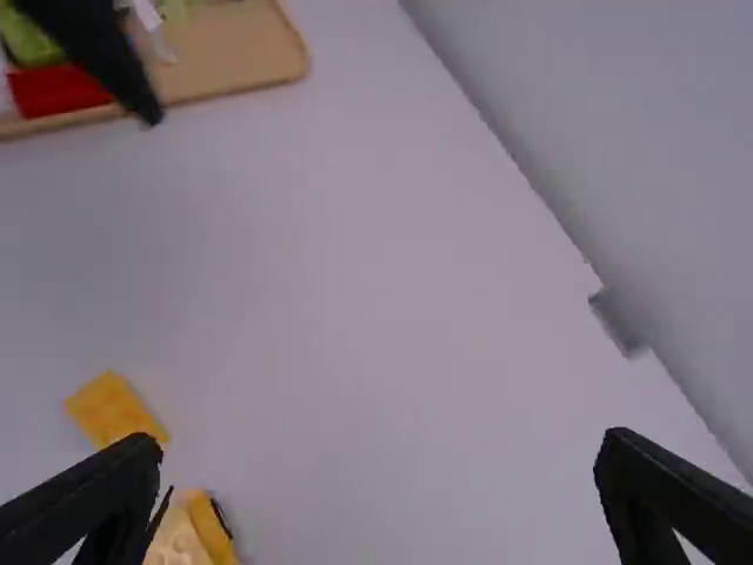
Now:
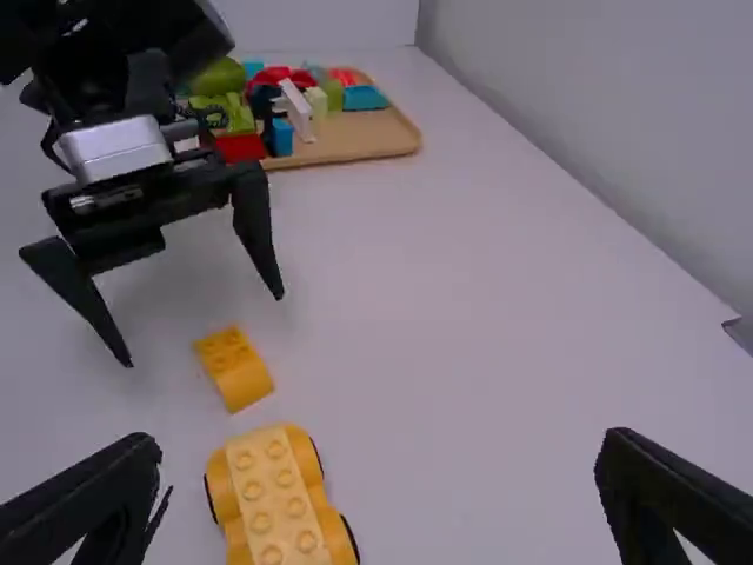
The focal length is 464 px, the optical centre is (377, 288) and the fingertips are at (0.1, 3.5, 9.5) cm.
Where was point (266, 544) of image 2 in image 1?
out of view
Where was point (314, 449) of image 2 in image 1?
[216, 512]
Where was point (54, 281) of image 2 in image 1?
out of view
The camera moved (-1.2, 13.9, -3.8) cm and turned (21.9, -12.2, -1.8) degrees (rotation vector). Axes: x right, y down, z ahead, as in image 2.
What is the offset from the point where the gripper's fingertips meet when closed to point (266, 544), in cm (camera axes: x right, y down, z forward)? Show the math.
Same point in image 1: out of view, so can't triangulate
Depth ≈ 20.3 cm
Right of the camera ≈ -4.9 cm
Down from the camera ≈ 11.4 cm
Offset = (right, down, depth) - fingertips = (-4.9, 11.4, 20.3) - (0.1, 3.5, 9.5) = (-5.0, 7.9, 10.8) cm
Between the fingers? no
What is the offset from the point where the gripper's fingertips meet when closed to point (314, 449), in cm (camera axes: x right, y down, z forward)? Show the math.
Same point in image 1: (216, 512)
Lens distortion: small
Corrected for the turn = (216, 512) rotated by (-21.9, 12.2, 1.8) degrees = (277, 765)
Disparity in y = 765 - 449 = 316 px
Pixels from centre = 765 - 288 = 477 px
Depth = (focal length · move down - pixels from centre · move ahead) / disparity = (464 · 13.9 - 477 · (-3.8)) / 316 = (6449.6 - (-1812.6)) / 316 = 8262.2 / 316 = 26.1 cm
Right of the camera = (x - centre x) · depth / focal length = (314 - 377) · 26.1 / 464 = -3.5 cm
Down from the camera = (y - centre y) · depth / focal length = (449 - 288) · 26.1 / 464 = 9.1 cm
Offset = (right, down, depth) - fingertips = (-3.5, 9.1, 26.1) - (0.1, 3.5, 9.5) = (-3.6, 5.6, 16.6) cm
Between the fingers? no
